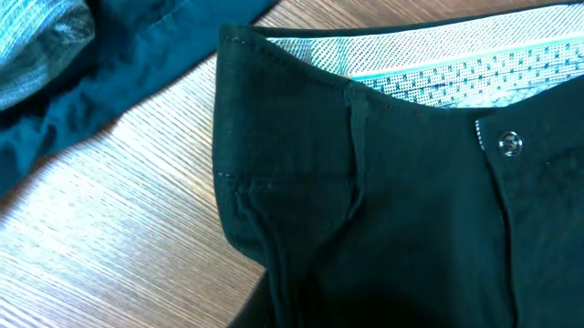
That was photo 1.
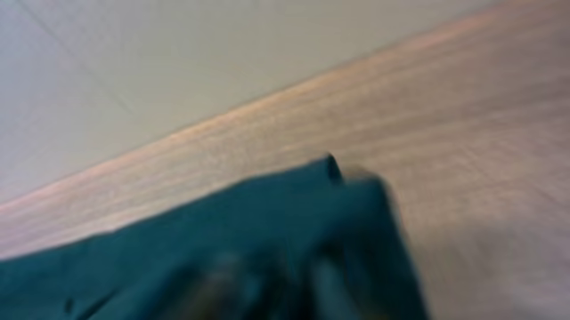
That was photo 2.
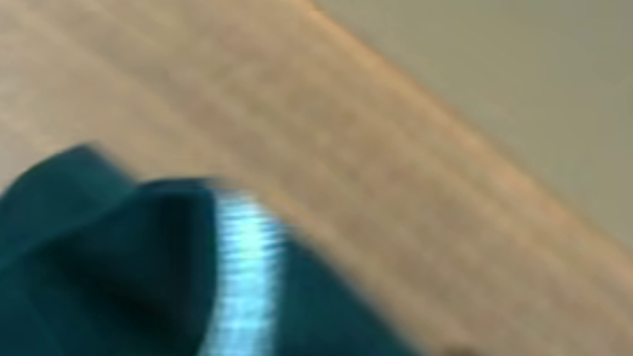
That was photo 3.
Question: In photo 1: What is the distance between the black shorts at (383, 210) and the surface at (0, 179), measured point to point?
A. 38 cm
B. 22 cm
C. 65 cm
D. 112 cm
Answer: B

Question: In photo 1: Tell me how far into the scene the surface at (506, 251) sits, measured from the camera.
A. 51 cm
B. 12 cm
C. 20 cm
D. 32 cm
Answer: C

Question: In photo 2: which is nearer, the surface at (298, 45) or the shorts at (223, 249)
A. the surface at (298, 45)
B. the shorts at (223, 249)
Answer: B

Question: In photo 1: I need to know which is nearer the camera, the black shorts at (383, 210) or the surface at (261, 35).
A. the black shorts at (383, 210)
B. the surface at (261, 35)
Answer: B

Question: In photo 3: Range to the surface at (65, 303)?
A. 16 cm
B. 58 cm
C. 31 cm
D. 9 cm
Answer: A

